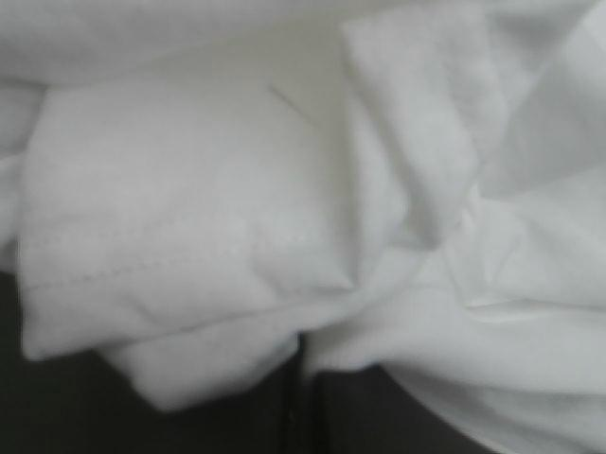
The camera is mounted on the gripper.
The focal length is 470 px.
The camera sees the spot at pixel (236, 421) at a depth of 0.07 m.
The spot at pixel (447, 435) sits 0.06 m from the camera.
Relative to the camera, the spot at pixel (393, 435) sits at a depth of 0.06 m.
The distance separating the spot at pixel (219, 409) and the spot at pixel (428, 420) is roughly 0.03 m.
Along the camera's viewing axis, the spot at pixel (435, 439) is 0.06 m out.
